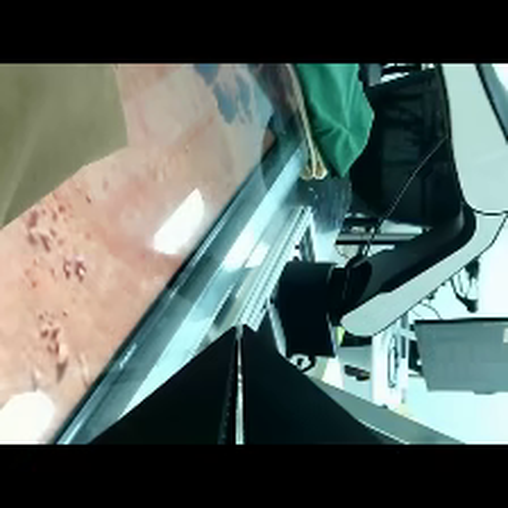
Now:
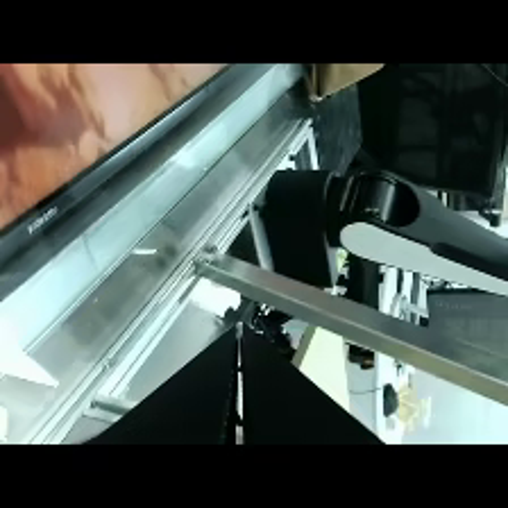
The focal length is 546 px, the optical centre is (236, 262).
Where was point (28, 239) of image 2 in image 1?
[120, 376]
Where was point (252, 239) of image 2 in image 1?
[270, 329]
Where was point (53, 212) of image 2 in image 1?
[134, 350]
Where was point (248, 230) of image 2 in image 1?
[266, 321]
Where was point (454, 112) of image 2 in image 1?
[433, 159]
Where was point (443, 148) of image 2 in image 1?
[425, 190]
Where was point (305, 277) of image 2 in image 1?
[312, 351]
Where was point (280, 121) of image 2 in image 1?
[285, 215]
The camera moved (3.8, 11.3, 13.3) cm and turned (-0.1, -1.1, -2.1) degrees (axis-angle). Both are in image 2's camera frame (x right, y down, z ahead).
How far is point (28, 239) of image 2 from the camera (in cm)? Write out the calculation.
Same point in image 1: (120, 376)
Lens distortion: small
With the camera's turn undone = (120, 376) rotated by (0.1, 1.1, 2.1) degrees = (127, 370)
Shift in y = 370 − 239 = 131 px
Pixels from centre = 370 − 262 = 108 px
Depth = (focal length × move down − pixels from centre × move ahead) ÷ shift = (546 × 11.3 − 108 × 13.3) ÷ 131 = (6169.8 − 1436.4) ÷ 131 = 4733.4 ÷ 131 = 36.1 cm
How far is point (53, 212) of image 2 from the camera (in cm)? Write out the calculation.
Same point in image 1: (134, 350)
Lens distortion: small
With the camera's turn undone = (134, 350) rotated by (0.1, 1.1, 2.1) degrees = (142, 345)
Shift in y = 345 − 212 = 133 px
Pixels from centre = 345 − 262 = 83 px
Depth = (focal length × move down − pixels from centre × move ahead) ÷ shift = (546 × 11.3 − 83 × 13.3) ÷ 133 = (6169.8 − 1103.9) ÷ 133 = 5065.9 ÷ 133 = 38.1 cm
